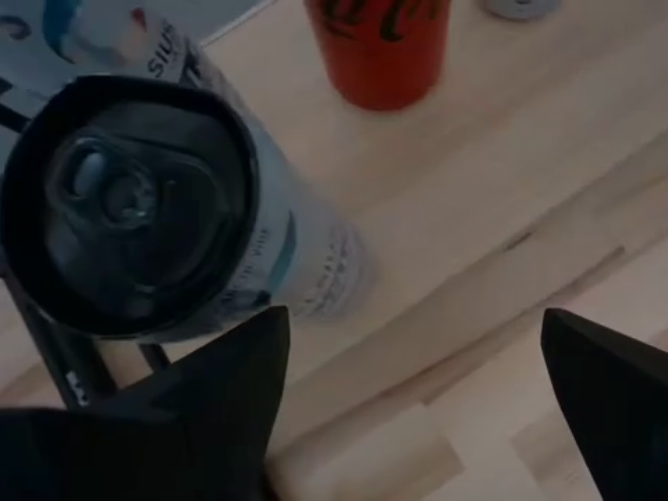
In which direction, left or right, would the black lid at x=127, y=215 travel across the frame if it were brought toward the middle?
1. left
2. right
2

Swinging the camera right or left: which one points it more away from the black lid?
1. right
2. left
1

